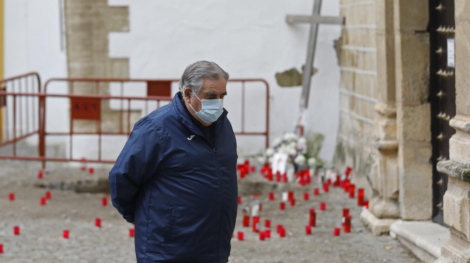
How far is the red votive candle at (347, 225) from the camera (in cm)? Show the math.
Endpoints: (347, 215), (347, 232)
Real span ≈ 14.5 cm
Span in the image = 232 - 215 = 17 px
Focal length ≈ 1460 px
Distance from the camera = focal length * real span / span in the image = 1460 * 14.5 / 17 = 1245.3 cm
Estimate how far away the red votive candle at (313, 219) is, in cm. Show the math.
Endpoints: (313, 210), (312, 226)
Real span ≈ 14.1 cm
Span in the image = sqrt((313 - 312)^2 + (226 - 210)^2) = 16 px
Distance from the camera = focal length * real span / span in the image = 1460 * 14.1 / 16 = 1286.6 cm
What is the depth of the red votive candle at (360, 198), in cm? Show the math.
Endpoints: (360, 187), (360, 206)
Real span ≈ 17.8 cm
Span in the image = 206 - 187 = 19 px
Distance from the camera = focal length * real span / span in the image = 1460 * 17.8 / 19 = 1367.8 cm
